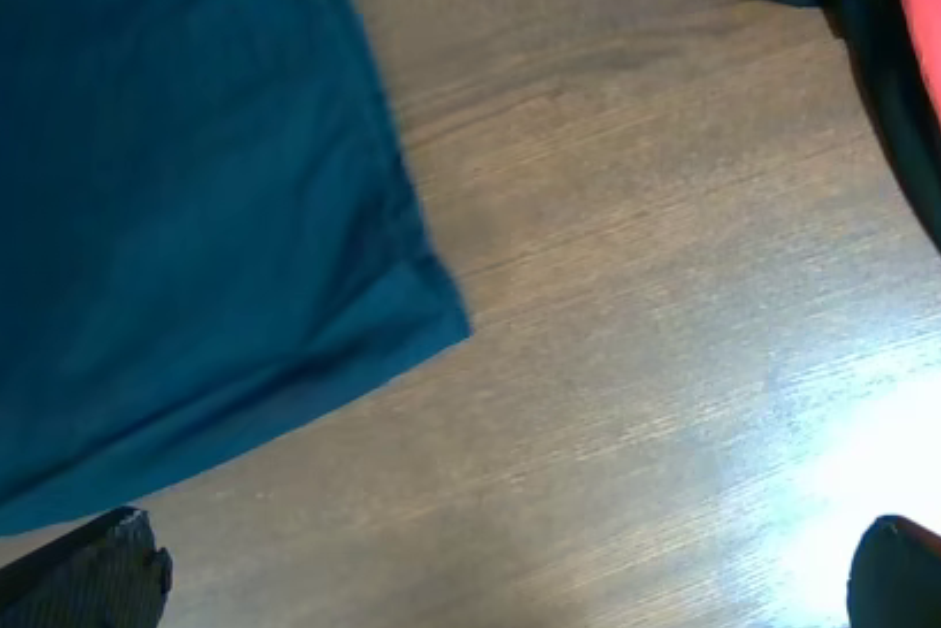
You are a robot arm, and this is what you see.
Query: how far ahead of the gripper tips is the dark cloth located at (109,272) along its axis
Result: 27.3 cm
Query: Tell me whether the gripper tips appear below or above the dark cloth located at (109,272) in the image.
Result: Below
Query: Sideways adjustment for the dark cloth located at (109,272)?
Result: Left 20.4 cm
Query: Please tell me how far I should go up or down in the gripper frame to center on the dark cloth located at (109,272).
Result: Down 8.4 cm
